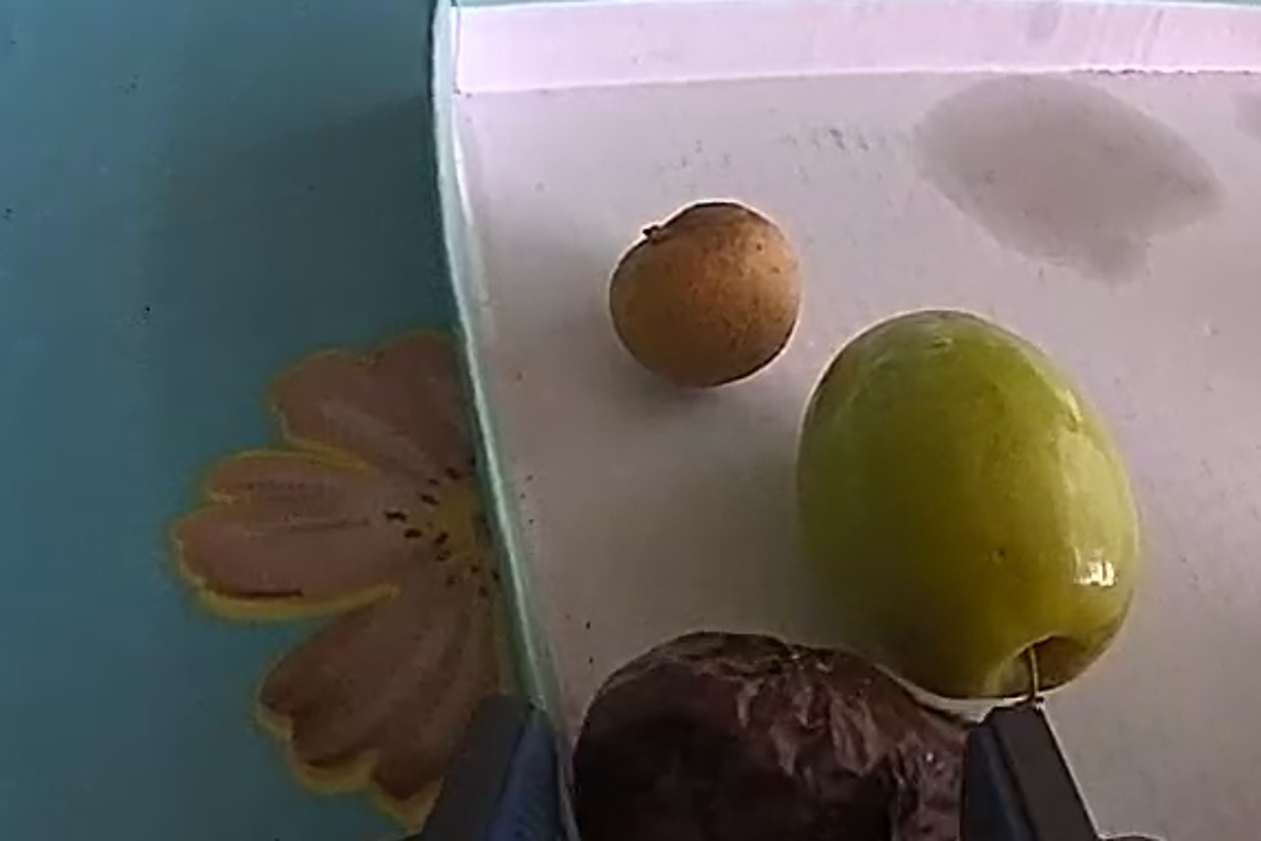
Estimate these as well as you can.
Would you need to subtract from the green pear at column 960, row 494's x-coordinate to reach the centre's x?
Yes
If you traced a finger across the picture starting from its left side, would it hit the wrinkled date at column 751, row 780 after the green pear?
No
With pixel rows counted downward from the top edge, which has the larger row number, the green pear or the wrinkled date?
The wrinkled date
